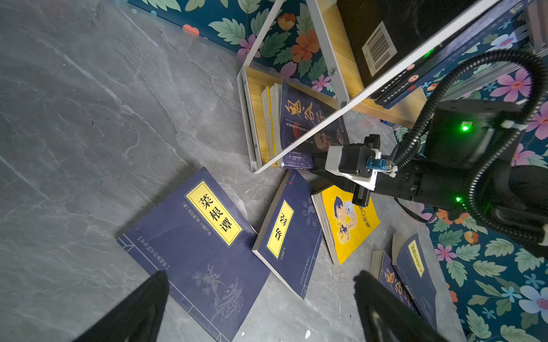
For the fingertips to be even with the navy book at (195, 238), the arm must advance 13.2 centimetres.
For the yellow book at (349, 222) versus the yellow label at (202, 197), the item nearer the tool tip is the yellow label.
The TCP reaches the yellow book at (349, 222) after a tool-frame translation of 19.7 centimetres right, 19.7 centimetres down and 27.2 centimetres forward.
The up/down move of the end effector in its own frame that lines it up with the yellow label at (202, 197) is 6.3 centimetres down.
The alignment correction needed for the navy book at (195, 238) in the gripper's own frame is 8.8 centimetres left and 9.9 centimetres down.
